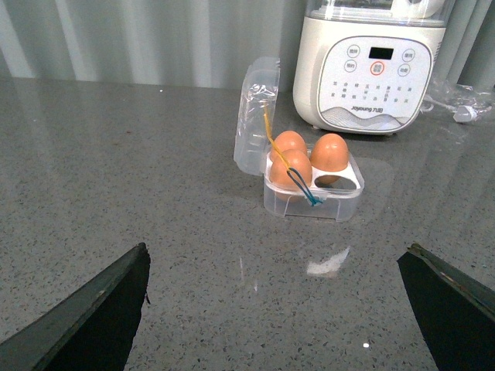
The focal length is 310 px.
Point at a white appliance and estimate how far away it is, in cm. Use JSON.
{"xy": [368, 52], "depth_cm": 41.8}
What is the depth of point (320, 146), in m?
0.339
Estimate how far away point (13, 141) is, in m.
0.441
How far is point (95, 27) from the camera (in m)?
0.671
